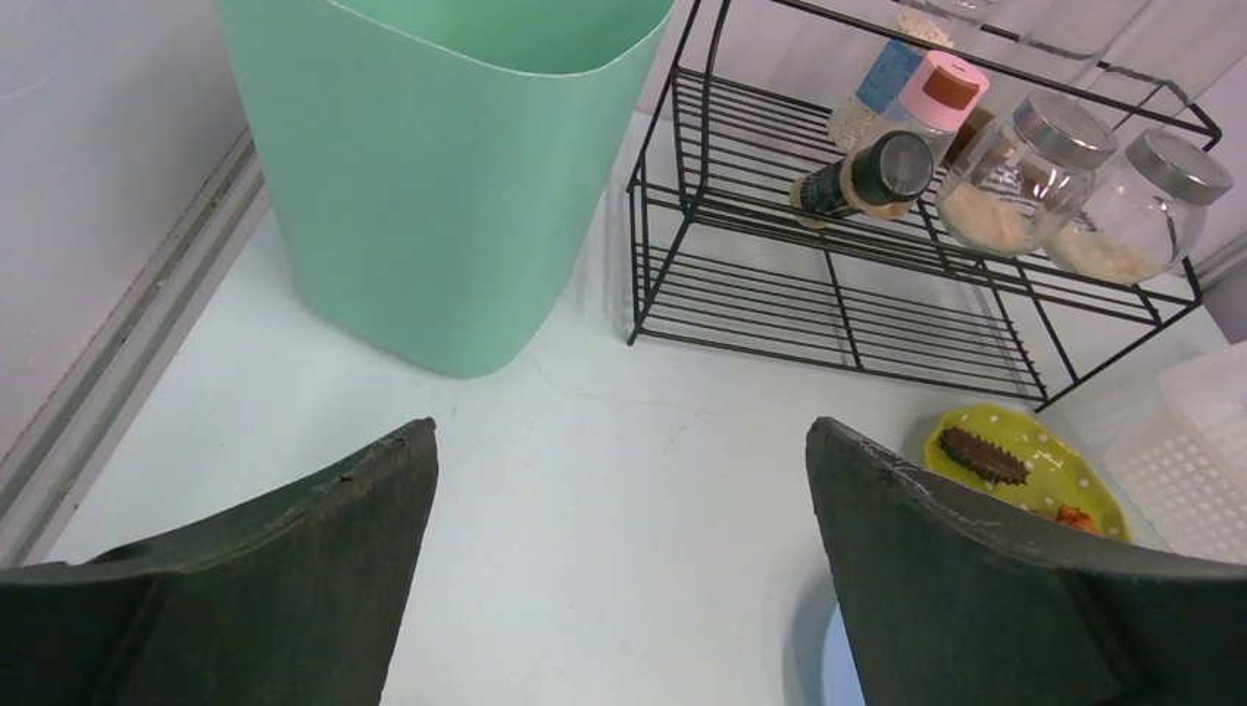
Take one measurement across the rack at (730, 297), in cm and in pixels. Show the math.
Actual span ≈ 51.2 cm
Edge pixels: (641, 149), (1066, 392)
Span in pixels = √((1066 − 641)² + (392 − 149)²) = 490 px
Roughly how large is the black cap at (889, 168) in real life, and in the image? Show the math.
Actual span ≈ 4.5 cm
Edge pixels: (852, 176), (932, 159)
Span in pixels = √((932 − 852)² + (176 − 159)²) = 82 px
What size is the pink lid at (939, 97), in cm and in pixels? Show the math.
Actual span ≈ 5.0 cm
Edge pixels: (924, 122), (963, 60)
Span in pixels = √((963 − 924)² + (122 − 60)²) = 73 px
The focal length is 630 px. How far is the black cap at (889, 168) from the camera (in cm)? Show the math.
Depth = focal length × actual span ÷ span in pixels = 630 × 4.5 ÷ 82 = 34.6 cm
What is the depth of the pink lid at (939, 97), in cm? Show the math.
Depth = focal length × actual span ÷ span in pixels = 630 × 5.0 ÷ 73 = 43.2 cm
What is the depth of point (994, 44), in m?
0.519
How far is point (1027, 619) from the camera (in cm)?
6.8
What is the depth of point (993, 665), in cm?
7.4
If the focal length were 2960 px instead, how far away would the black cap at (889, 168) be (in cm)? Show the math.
Depth = focal length × actual span ÷ span in pixels = 2960 × 4.5 ÷ 82 = 162.4 cm
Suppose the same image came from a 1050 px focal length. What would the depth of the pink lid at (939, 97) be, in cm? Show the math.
Depth = focal length × actual span ÷ span in pixels = 1050 × 5.0 ÷ 73 = 71.9 cm
